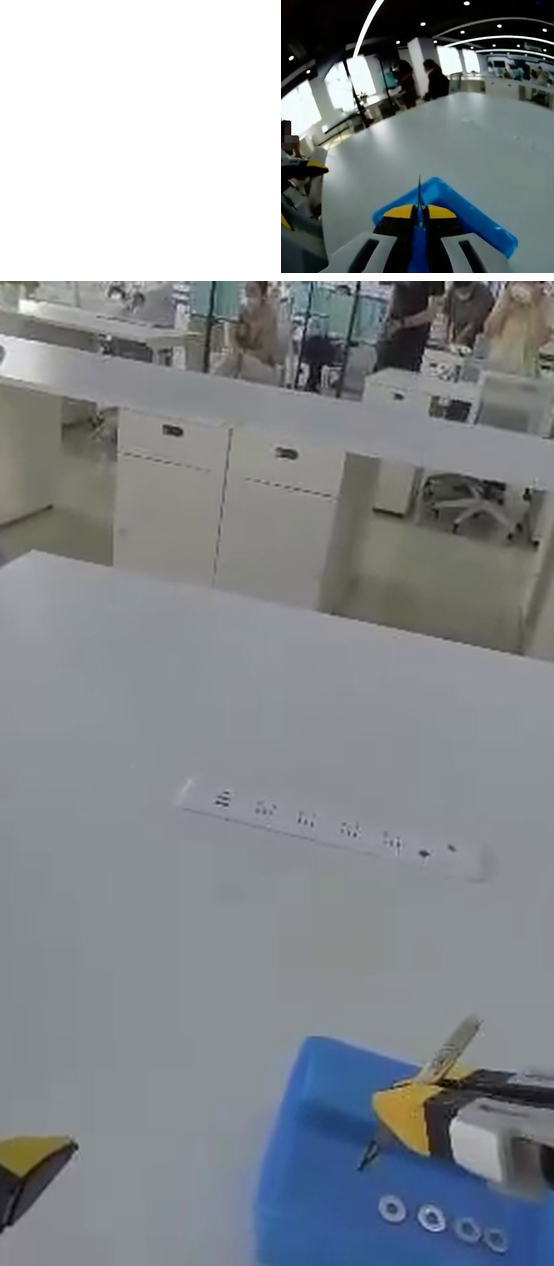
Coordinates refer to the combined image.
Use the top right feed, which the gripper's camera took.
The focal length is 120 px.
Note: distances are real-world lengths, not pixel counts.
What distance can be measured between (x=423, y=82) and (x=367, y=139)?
3607mm

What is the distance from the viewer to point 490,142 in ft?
1.01

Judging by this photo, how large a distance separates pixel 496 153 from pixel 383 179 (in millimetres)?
303

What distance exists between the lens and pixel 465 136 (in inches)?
14.73

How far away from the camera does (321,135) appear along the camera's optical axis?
9.983 feet

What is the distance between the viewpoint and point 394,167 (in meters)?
0.32

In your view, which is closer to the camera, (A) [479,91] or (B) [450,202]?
(B) [450,202]

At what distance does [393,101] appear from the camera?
2248 millimetres

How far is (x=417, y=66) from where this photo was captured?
3.51 metres

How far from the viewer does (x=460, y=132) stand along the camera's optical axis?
40.0 centimetres

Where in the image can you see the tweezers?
(419, 196)

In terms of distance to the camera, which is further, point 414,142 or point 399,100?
point 399,100

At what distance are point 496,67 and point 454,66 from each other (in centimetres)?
184.2

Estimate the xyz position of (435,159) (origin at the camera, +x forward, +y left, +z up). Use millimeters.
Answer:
(310, -49, -59)

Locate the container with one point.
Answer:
(475,219)

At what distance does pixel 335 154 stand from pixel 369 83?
370.5 centimetres

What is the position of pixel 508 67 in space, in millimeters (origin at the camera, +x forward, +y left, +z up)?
(3353, -3790, 3032)

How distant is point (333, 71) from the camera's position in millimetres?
2677

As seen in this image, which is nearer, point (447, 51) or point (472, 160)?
point (472, 160)
